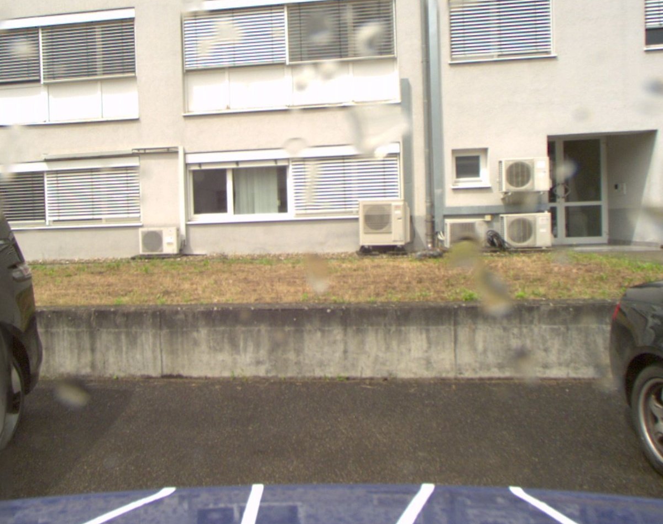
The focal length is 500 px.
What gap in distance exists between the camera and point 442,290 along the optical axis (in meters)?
6.35

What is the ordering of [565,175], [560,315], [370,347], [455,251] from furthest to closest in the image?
[565,175], [455,251], [560,315], [370,347]

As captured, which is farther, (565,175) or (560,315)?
(565,175)

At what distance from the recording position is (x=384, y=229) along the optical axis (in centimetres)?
953

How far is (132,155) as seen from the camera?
975 centimetres

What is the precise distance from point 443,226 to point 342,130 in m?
2.66

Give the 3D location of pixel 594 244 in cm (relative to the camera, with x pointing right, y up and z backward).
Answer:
(551, 40, -1181)

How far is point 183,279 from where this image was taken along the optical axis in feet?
25.9

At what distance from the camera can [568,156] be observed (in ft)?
44.2

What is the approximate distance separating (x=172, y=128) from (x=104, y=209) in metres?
2.24

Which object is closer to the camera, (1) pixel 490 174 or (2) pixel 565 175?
(1) pixel 490 174

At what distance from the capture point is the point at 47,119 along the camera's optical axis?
9784 mm

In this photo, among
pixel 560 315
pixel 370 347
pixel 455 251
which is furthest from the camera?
pixel 455 251

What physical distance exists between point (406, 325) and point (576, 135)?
7.10 meters

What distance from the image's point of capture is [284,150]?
984cm

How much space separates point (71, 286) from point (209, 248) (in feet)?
10.5

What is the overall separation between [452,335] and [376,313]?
0.86 m

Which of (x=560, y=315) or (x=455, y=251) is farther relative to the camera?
(x=455, y=251)

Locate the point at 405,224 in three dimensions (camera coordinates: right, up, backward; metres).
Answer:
(1.28, 0.71, -9.63)

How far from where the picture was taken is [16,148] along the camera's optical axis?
31.8 feet

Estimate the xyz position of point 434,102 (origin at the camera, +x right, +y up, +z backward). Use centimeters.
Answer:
(185, 302, -974)

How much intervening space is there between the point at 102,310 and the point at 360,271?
174 inches

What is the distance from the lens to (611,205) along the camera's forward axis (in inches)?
461
